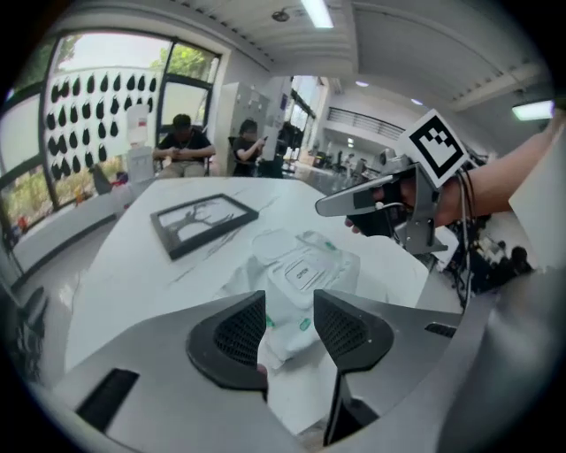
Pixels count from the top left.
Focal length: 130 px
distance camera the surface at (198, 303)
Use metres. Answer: About 0.13 metres
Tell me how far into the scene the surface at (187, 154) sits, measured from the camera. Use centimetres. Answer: About 113 centimetres
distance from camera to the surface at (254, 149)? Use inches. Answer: About 65 inches
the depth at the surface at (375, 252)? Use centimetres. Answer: About 30 centimetres
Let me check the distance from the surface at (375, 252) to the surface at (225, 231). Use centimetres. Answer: About 35 centimetres
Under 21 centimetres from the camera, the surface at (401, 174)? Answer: Yes
